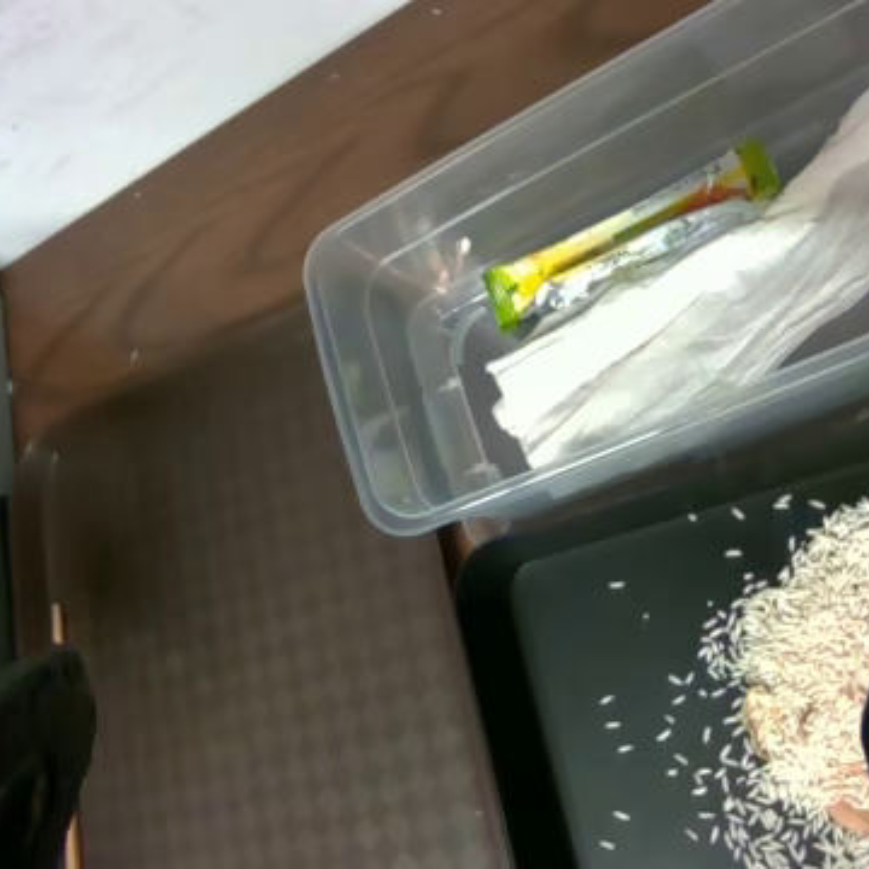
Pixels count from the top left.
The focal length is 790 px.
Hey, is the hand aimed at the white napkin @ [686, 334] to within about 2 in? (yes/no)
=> no
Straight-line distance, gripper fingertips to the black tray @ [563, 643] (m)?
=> roughly 0.271 m
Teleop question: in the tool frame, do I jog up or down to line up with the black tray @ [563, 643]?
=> down
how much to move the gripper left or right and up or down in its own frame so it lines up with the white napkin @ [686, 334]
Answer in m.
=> right: 0.093 m and down: 0.032 m
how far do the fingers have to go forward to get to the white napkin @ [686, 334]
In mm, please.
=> roughly 257 mm
